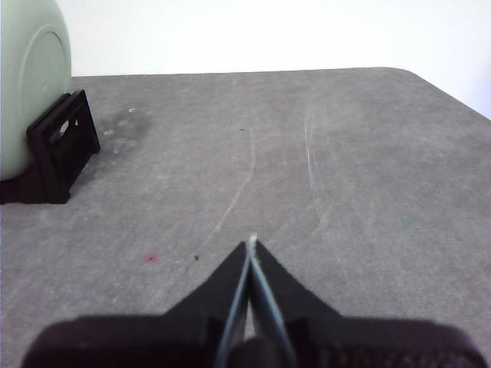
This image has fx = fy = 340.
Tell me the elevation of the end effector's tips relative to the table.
I'd estimate 116 mm.
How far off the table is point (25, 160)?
Its height is 47 mm.
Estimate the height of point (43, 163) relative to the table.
It's 48 mm up.
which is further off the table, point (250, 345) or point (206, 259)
Point (250, 345) is higher.
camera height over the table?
The camera is at 213 mm.
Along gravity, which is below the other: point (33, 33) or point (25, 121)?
It's point (25, 121).
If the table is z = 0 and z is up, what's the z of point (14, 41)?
Its height is 154 mm.
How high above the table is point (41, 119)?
Its height is 79 mm.
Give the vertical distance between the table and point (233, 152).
It's 0 mm up.
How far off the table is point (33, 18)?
Its height is 166 mm.
